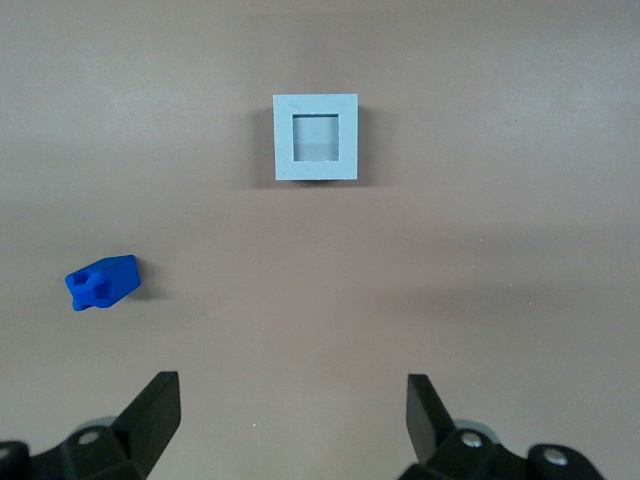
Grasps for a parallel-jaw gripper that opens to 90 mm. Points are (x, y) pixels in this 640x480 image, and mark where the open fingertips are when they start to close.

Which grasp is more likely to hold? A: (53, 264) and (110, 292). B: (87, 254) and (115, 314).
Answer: B

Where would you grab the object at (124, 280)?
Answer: [[70, 270], [126, 298]]

